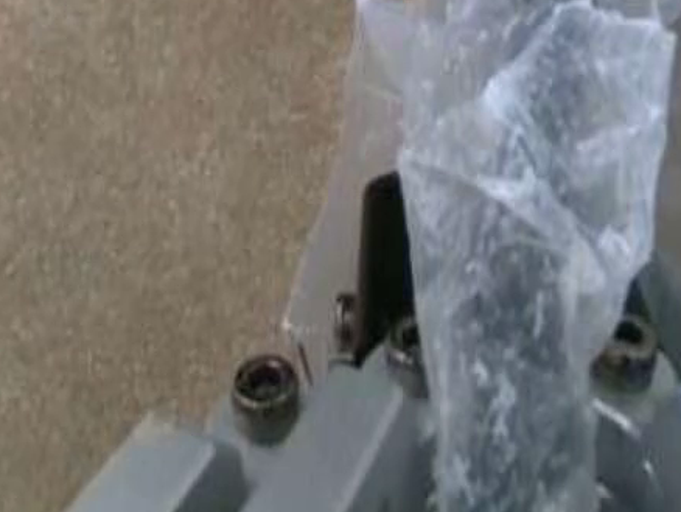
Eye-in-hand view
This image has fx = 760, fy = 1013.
The depth of point 305,212 is 15 in.
The depth of point 167,241 is 14 in.
The depth of point 193,114 is 15 in.
The depth of point 198,137 is 15 in.
